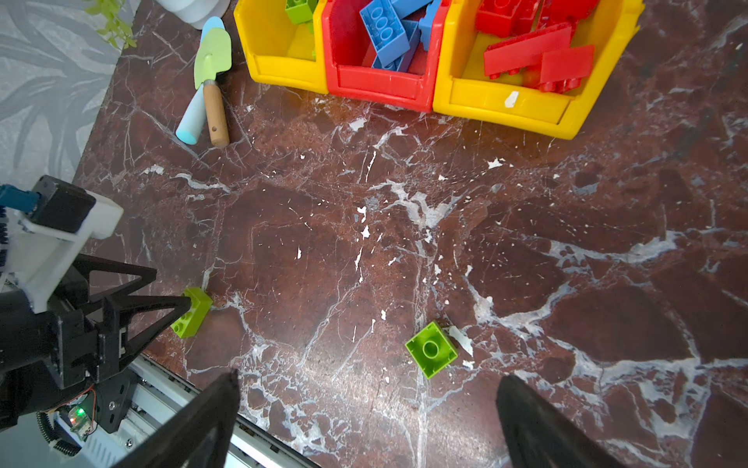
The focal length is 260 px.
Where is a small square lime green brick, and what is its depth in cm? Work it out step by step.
Position in the image: (432, 350)
Edge pixels: (415, 361), (447, 337)
Size in the image = sqrt((447 - 415)**2 + (361 - 337)**2) = 40 px
Real size ~ 3.4 cm
Depth = focal length * real size / size in the image = 260 * 3.4 / 40 = 22.1 cm
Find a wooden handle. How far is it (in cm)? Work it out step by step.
Position in the image: (214, 101)
Edge pixels: (210, 80), (221, 147)
Size in the image = sqrt((221 - 210)**2 + (147 - 80)**2) = 68 px
Real size ~ 9.1 cm
Depth = focal length * real size / size in the image = 260 * 9.1 / 68 = 34.8 cm
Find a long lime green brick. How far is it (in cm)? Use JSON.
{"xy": [185, 327], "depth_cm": 31.7}
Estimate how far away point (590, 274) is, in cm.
21.6
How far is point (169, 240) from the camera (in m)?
0.38
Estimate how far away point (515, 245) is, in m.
0.24
